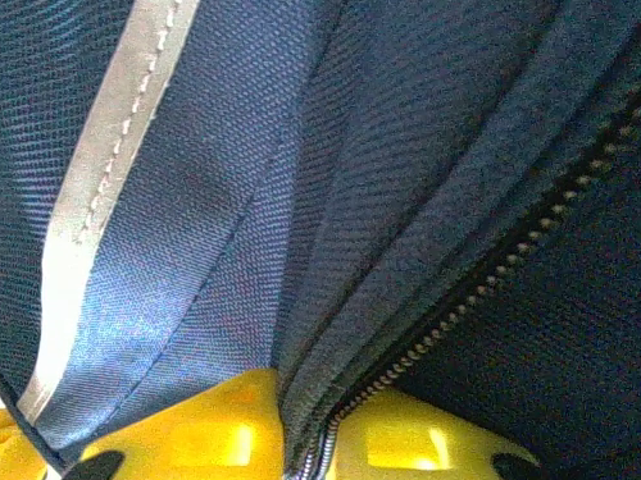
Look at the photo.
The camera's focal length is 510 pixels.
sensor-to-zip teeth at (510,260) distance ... 6.7 cm
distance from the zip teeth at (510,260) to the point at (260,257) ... 5.8 cm
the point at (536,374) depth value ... 8.6 cm
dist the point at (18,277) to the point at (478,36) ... 14.7 cm
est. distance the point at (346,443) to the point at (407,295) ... 2.2 cm
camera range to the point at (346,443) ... 7.0 cm
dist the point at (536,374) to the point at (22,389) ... 16.2 cm
